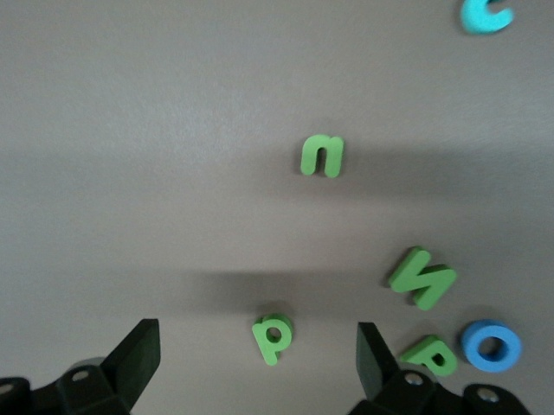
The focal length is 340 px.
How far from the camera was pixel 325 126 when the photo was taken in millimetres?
205

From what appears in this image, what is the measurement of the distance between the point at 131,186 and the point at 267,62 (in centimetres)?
11.8

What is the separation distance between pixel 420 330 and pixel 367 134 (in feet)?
0.447

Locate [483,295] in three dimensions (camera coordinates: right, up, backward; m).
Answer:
(0.134, -0.055, -0.218)

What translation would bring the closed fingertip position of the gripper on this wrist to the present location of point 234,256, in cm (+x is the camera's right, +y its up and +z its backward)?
(-2.0, 3.2, -6.0)

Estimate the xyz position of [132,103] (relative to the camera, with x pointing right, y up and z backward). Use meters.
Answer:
(-0.092, 0.068, -0.209)

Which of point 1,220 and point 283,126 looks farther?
point 1,220

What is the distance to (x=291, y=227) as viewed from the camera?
8.59 inches

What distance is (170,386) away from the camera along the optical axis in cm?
24.6

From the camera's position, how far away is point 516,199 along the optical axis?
0.205 metres

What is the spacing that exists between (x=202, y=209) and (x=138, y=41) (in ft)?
0.359

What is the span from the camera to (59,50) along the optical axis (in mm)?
206

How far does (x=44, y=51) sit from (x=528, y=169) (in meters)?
0.306

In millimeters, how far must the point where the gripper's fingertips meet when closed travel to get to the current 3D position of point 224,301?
72

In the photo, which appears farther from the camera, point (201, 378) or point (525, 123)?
point (201, 378)

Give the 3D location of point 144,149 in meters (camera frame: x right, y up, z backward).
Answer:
(-0.087, 0.040, -0.215)

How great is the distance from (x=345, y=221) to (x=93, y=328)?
0.644ft

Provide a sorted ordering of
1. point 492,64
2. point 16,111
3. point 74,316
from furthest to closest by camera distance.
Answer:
1. point 74,316
2. point 16,111
3. point 492,64

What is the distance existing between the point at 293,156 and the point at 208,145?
5.4 centimetres

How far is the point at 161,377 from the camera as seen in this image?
9.66 inches

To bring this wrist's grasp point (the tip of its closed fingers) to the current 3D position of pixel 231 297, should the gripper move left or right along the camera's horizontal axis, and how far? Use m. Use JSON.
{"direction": "left", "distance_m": 0.023}

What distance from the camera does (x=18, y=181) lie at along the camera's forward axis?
0.224 metres

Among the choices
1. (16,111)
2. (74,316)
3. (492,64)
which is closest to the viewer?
(492,64)

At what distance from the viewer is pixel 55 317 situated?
0.242 metres

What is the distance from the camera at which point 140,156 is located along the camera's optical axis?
8.49 inches

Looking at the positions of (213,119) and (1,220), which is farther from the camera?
(1,220)

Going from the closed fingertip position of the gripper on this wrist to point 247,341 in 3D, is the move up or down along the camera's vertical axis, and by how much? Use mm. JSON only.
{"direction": "down", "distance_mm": 30}
